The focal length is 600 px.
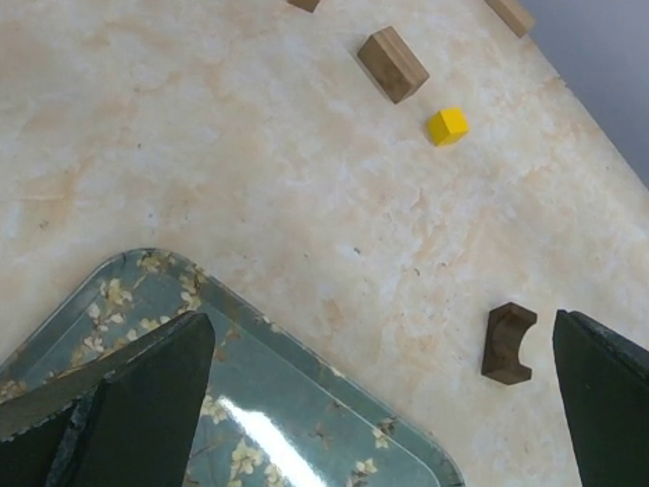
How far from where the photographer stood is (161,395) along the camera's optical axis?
0.388 ft

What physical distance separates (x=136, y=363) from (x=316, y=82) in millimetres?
457

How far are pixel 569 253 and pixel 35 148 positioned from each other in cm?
47.3

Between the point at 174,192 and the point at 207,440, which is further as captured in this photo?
the point at 174,192

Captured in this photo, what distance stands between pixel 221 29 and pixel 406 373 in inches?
12.66

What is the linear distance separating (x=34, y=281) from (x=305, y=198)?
0.659 feet

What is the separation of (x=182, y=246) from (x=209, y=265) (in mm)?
22

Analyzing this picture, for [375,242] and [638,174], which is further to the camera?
[638,174]

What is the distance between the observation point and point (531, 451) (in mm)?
482

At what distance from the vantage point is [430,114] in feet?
1.889

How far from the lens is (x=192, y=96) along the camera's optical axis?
1.574 ft

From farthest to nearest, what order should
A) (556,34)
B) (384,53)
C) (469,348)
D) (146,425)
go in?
(556,34) → (384,53) → (469,348) → (146,425)

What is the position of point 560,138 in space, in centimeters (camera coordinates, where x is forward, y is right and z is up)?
(64.3, 26.2, 11.6)

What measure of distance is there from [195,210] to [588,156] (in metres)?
0.446

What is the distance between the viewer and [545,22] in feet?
2.394

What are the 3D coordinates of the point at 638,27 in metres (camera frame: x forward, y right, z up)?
(0.653, 0.358, 0.247)

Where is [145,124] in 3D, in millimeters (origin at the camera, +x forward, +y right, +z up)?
(455, -130, 87)

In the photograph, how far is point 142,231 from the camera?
1.398ft

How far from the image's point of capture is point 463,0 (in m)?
0.661

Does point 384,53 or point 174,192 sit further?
point 384,53

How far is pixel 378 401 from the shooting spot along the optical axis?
42.7 cm

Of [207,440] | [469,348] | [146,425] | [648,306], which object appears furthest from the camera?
[648,306]

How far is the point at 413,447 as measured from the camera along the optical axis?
434 millimetres
